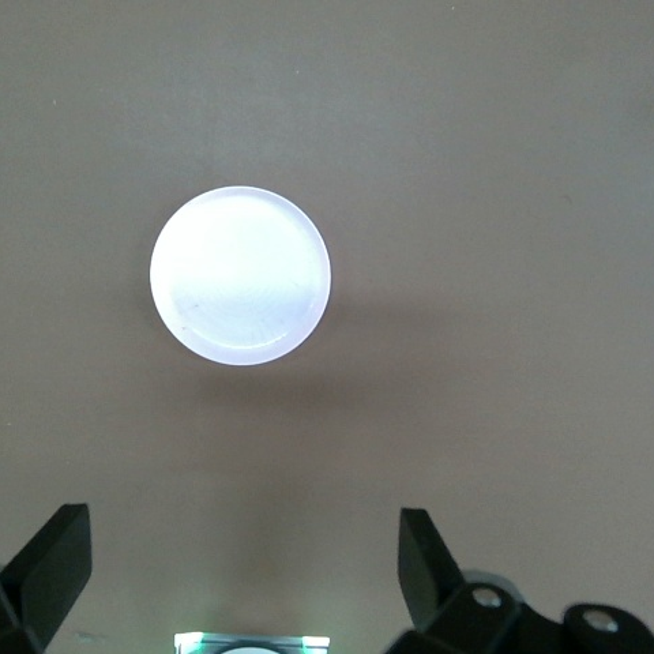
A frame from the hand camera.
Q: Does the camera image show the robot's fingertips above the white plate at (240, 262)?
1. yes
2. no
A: 2.
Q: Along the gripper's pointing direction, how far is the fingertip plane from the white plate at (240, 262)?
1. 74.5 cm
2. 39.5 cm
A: 2.
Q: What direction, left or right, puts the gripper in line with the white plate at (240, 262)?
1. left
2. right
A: 1.
